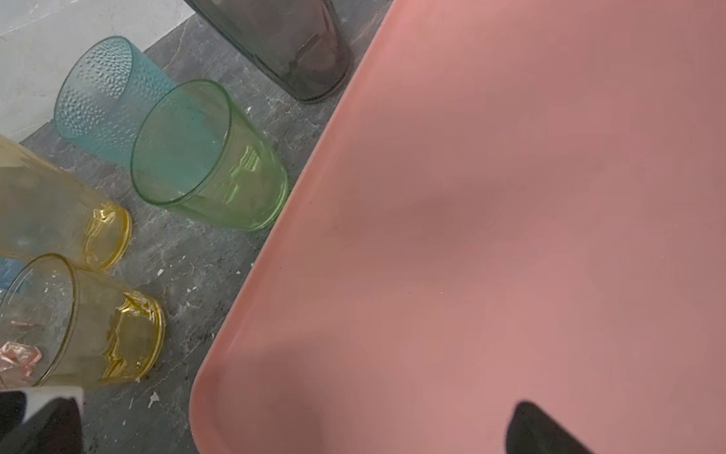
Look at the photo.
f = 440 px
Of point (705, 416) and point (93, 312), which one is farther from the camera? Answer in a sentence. Of point (93, 312) and point (705, 416), the one with the larger depth is point (93, 312).
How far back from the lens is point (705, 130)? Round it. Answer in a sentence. In this image, the depth of point (705, 130) is roughly 25 cm.
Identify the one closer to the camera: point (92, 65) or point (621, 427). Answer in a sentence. Between point (92, 65) and point (621, 427), the one that comes first in depth is point (621, 427).
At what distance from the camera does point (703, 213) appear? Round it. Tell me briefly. The camera's distance to point (703, 213) comes out to 24 cm.
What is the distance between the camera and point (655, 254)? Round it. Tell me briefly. Measured from the camera, point (655, 254) is 24 cm away.
